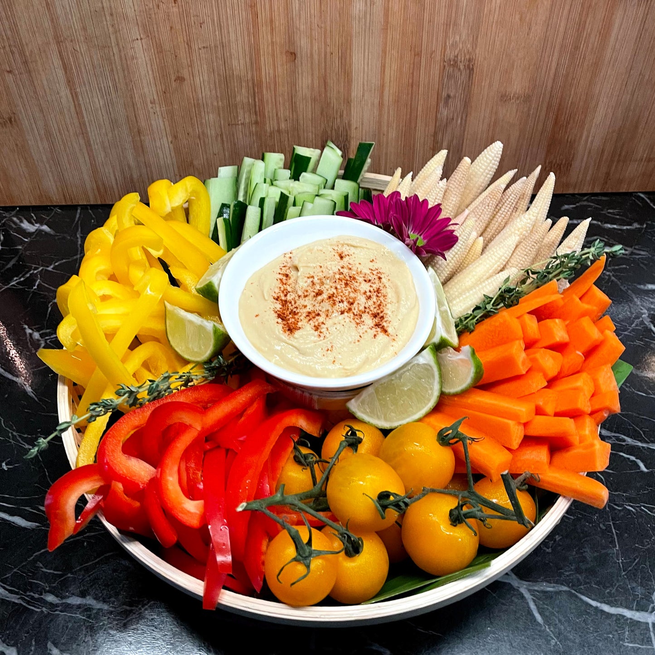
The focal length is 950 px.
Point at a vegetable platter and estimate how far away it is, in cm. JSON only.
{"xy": [356, 458], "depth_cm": 48.9}
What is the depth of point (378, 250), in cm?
58.3
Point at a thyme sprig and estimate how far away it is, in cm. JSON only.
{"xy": [148, 392], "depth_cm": 51.0}
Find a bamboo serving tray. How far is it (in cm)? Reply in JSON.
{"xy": [312, 613], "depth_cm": 47.2}
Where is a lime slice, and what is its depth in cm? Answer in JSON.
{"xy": [401, 394], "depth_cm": 53.2}
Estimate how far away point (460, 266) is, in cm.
62.1
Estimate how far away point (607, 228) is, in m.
0.747
